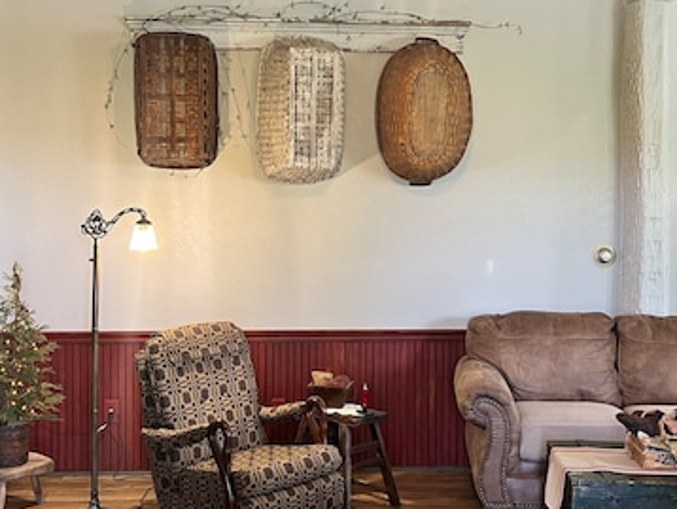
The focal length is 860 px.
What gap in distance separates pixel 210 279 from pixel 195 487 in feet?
4.66

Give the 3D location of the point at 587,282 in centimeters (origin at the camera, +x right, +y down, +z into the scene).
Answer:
(145, 17, 506)

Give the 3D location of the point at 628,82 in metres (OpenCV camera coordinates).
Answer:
(1.65, -0.98, 4.92)

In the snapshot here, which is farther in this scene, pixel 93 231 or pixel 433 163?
pixel 433 163

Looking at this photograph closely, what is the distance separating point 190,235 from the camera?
481 cm

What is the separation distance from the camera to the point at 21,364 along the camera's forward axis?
4.07 meters

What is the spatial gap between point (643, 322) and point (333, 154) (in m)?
1.92

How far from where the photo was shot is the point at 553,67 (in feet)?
16.3

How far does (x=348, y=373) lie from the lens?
16.2 ft

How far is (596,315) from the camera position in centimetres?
479

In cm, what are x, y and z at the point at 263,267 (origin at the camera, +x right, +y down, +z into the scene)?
(-42, 8, 486)

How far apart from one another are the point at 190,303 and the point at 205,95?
1.17 meters

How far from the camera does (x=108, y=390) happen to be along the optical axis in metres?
4.80

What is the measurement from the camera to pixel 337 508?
3927 millimetres

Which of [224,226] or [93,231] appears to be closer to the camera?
[93,231]

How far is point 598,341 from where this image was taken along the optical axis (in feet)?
15.3

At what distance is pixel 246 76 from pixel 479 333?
1.92m

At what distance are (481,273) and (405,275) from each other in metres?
0.44

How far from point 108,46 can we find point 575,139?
271cm

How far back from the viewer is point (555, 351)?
4.62 meters

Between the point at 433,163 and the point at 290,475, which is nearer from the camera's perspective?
the point at 290,475
